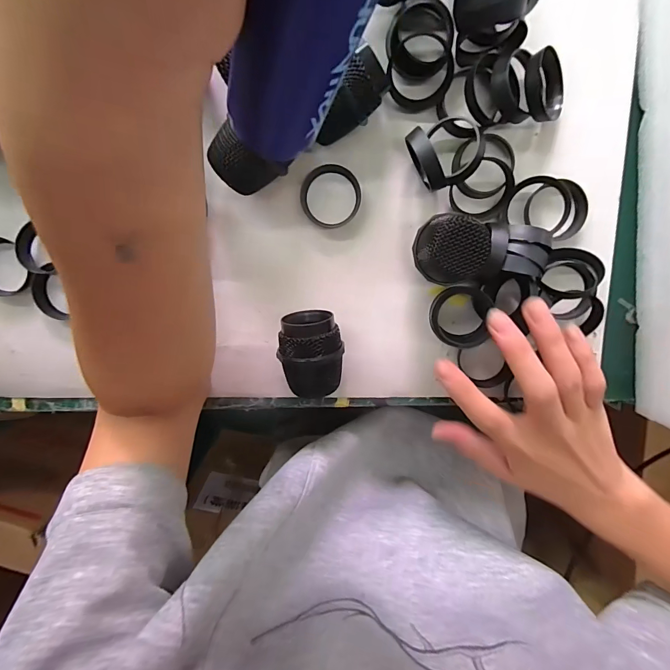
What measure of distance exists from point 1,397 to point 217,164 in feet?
0.898

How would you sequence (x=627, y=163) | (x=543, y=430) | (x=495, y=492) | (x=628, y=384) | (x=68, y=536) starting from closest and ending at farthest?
(x=68, y=536) < (x=543, y=430) < (x=627, y=163) < (x=628, y=384) < (x=495, y=492)

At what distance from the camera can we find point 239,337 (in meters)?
0.305

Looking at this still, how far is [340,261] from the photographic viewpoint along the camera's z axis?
28.7 centimetres

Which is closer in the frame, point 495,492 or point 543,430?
point 543,430

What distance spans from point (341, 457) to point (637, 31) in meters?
0.382

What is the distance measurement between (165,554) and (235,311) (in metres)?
0.170

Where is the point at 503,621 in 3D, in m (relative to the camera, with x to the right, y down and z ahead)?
(0.124, 0.209, 0.268)

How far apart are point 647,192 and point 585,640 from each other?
311 mm

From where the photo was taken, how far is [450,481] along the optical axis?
396 mm

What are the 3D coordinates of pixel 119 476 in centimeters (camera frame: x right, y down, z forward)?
(-11.6, 7.7, 20.5)

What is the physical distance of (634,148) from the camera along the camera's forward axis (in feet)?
0.867

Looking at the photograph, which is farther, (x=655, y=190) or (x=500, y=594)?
(x=500, y=594)

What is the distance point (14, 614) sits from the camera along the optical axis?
0.185 m

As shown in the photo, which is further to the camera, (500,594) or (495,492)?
(495,492)

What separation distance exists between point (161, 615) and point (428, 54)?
0.377 metres

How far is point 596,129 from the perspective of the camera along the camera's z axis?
0.265 m

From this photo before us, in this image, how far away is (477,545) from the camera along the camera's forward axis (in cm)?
31.0

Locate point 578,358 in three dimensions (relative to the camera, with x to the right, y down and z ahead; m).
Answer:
(0.156, 0.015, 0.232)

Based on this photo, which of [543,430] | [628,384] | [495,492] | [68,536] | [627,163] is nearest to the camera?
[68,536]

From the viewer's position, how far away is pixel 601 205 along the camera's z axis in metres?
0.272

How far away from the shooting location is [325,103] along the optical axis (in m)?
0.116

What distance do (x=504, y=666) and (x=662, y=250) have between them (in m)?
0.300
